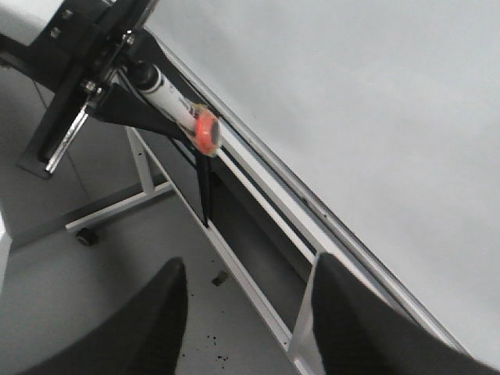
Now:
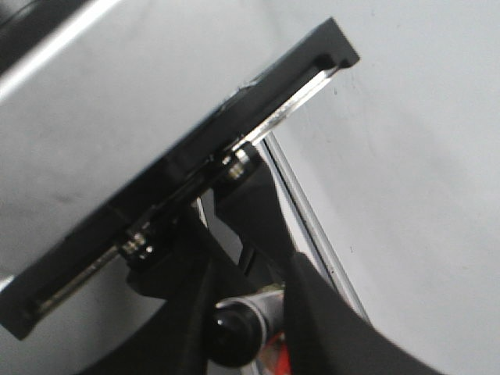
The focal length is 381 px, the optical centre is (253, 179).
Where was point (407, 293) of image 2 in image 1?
[288, 128]
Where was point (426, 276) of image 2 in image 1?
[291, 107]
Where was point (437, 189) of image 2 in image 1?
[274, 37]
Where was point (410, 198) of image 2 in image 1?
[265, 54]
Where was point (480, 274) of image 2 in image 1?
[312, 83]
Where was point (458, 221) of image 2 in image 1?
[291, 53]
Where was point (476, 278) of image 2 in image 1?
[311, 88]
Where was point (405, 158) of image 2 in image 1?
[253, 25]
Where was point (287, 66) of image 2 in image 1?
out of view
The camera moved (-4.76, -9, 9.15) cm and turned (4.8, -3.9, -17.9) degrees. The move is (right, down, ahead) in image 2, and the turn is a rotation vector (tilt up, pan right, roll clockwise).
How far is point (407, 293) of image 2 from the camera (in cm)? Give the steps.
In image 1: (288, 128)
Lens distortion: small
With the camera's turn undone = (288, 128) rotated by (-4.8, 3.9, 17.9) degrees = (323, 177)
Disparity in y = 177 - 293 = -116 px
Pixels from centre = 177 - 179 = -2 px
Depth = (focal length * move down - pixels from centre * move ahead) / disparity = (381 * (-9) - (-2) * 9.15) / (-116) = (-3429 - (-18.3)) / (-116) = -3410.7 / (-116) = 29.4 cm
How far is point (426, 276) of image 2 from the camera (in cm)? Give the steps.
In image 1: (291, 107)
Lens distortion: small
With the camera's turn undone = (291, 107) rotated by (-4.8, 3.9, 17.9) degrees = (332, 158)
Disparity in y = 158 - 276 = -118 px
Pixels from centre = 158 - 179 = -21 px
Depth = (focal length * move down - pixels from centre * move ahead) / disparity = (381 * (-9) - (-21) * 9.15) / (-118) = (-3429 - (-192.15)) / (-118) = -3236.85 / (-118) = 27.4 cm
